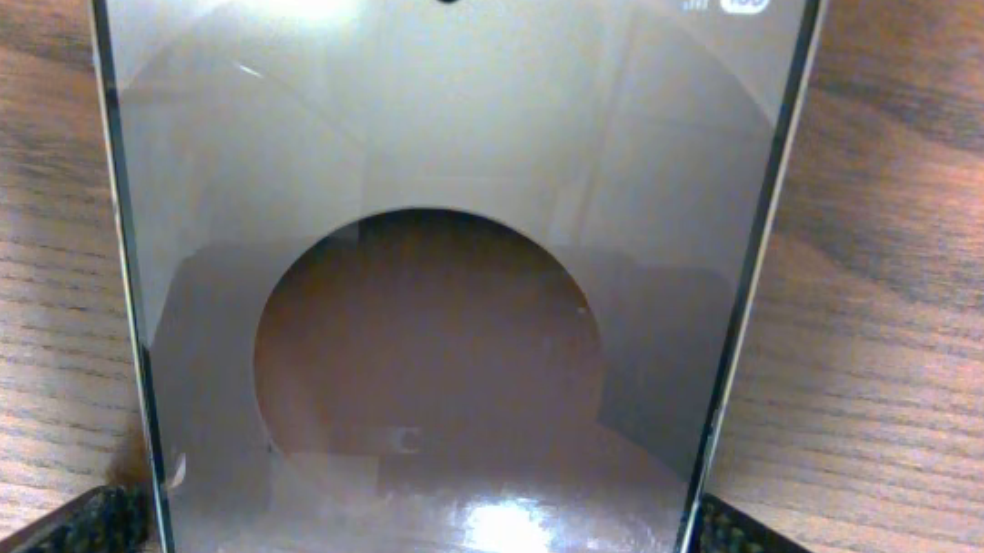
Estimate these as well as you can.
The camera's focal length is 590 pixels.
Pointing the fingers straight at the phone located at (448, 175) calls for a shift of 0.004 meters to the right and 0.056 meters up.
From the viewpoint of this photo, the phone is 0.069 meters away.
